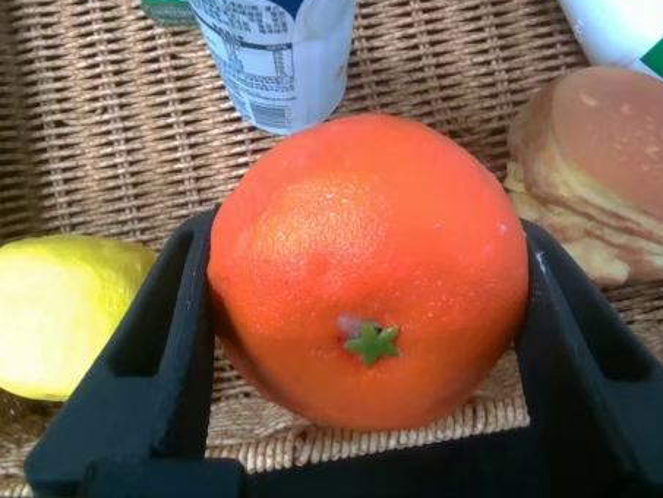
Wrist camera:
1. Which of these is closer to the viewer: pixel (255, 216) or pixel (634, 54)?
Pixel (255, 216), it seems.
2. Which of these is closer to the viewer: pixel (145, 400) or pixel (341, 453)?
Pixel (145, 400), it seems.
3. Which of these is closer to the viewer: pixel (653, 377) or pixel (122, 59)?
Pixel (653, 377), it seems.
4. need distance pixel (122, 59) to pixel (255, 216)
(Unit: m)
Estimated: 0.164 m.
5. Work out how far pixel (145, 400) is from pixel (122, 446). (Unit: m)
Straight line: 0.008 m.
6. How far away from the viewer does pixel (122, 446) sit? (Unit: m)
Pixel (122, 446) sits about 0.068 m away.
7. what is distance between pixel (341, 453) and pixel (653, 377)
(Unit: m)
About 0.089 m.
